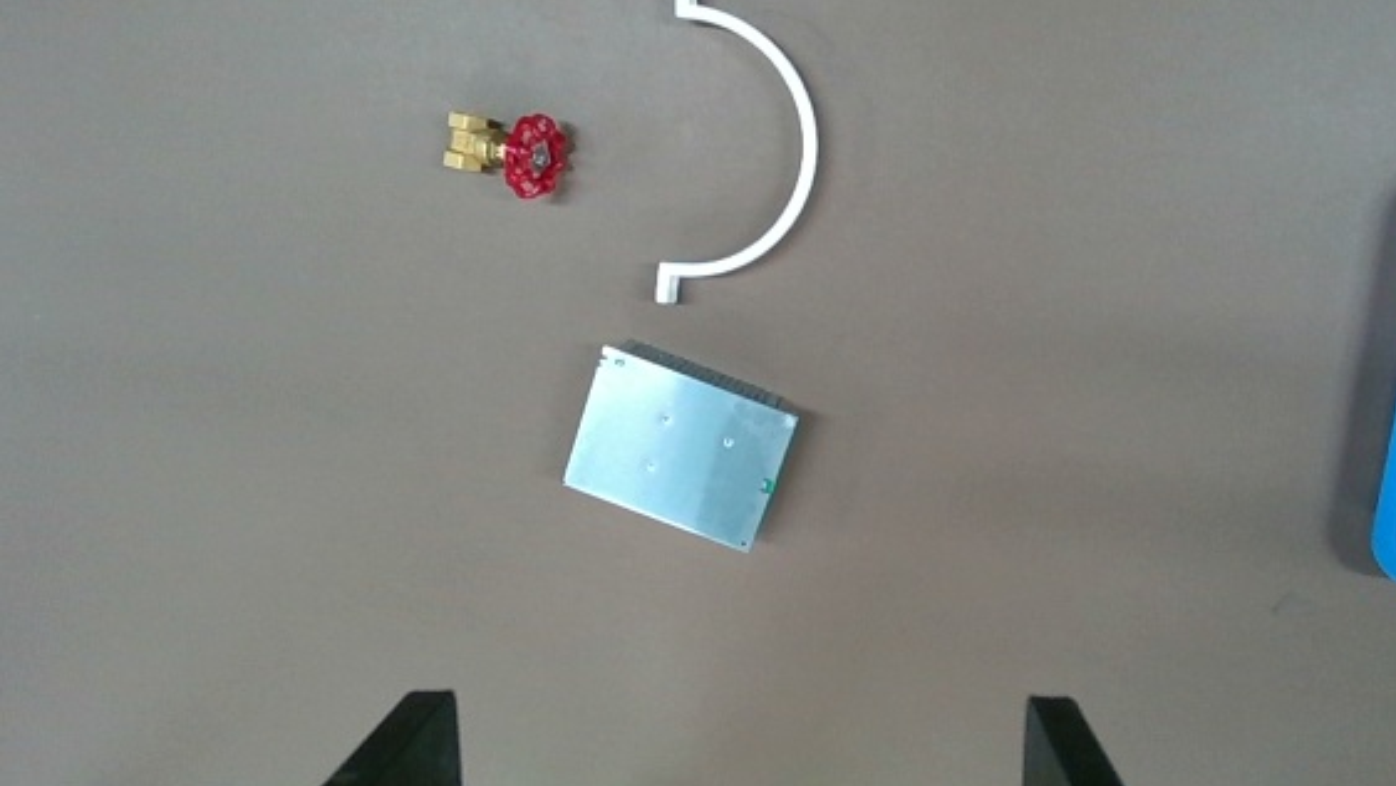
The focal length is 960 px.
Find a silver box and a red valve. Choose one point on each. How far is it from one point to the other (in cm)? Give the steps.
Silver box: pixel (680, 442), depth ≈ 61.2 cm
Red valve: pixel (536, 145), depth ≈ 58.3 cm
Gap across the image ≈ 20.1 cm
Depth gap = 61.2 − 58.3 = 2.9 cm
Distance = √(gap across the image² + depth gap²) = √(20.1² + 2.9²) = 20.3 cm
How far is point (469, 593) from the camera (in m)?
0.688
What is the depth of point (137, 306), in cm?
66.4
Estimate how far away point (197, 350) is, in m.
0.668
